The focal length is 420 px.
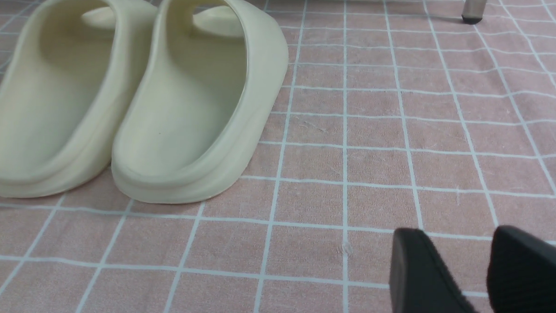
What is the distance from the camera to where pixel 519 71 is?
17.20 inches

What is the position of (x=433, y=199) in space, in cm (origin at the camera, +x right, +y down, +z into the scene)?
(11.7, 3.3, 31.5)

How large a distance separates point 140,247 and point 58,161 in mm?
89

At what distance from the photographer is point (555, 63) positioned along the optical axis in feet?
1.46

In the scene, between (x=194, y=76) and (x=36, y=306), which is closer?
(x=36, y=306)

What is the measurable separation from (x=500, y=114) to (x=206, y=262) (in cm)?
29.5

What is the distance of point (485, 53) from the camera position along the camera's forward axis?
46.5 centimetres

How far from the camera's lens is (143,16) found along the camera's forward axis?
1.216 feet

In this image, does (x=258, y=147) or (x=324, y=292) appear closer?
(x=324, y=292)

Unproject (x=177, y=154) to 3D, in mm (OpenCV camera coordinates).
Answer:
(-80, -1, 338)

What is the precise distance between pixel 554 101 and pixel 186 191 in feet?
1.15

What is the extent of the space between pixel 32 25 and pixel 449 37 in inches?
16.95

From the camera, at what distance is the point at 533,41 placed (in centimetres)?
47.9

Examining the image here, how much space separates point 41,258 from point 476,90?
404 millimetres

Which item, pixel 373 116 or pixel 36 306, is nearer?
pixel 36 306

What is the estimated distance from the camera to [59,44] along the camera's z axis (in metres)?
0.39

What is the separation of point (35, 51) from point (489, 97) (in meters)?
0.42

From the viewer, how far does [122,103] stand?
347mm

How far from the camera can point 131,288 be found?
274 mm

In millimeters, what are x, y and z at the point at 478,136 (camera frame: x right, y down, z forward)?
(175, -17, 366)

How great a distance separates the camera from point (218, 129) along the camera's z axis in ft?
1.17
